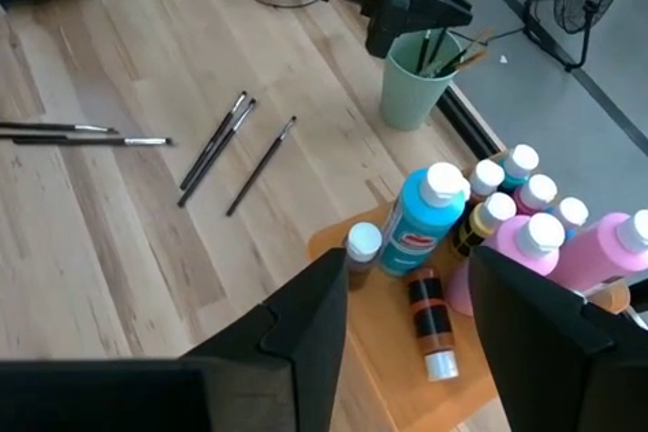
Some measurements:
Along the approach axis only, how far from the fingertips to the tall teal bottle at (429, 205)? No need to be exact. Reply in plain English.

In the pointing direction, the distance still to close between the jaws and the tall teal bottle at (429, 205) is 21 centimetres.

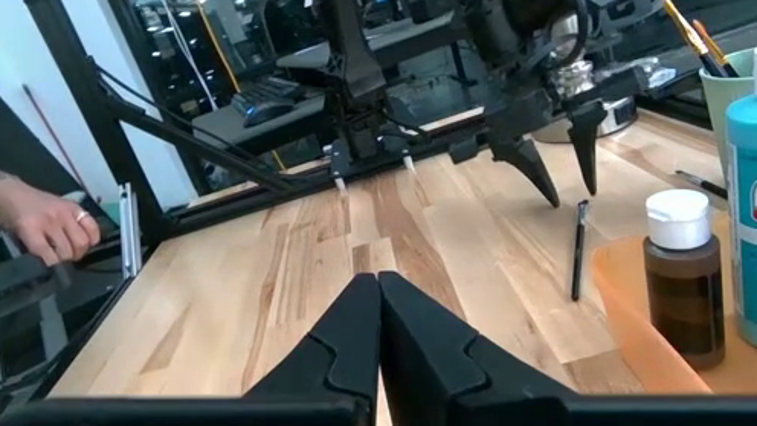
Along the approach axis only, how far from the fingertips to the green cup? No need to be exact. Reply in plain English.

In the pointing direction, the distance still to close between the jaws and the green cup is 28 centimetres.

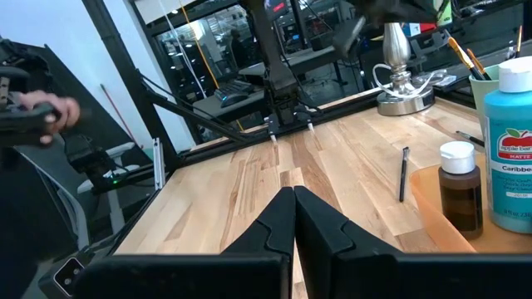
Along the approach axis only, how far from the fingertips to the brown bottle at (459, 171)? No need to be exact. Reply in plain English.

In the pointing direction, the distance still to close between the jaws and the brown bottle at (459, 171) is 13 centimetres.

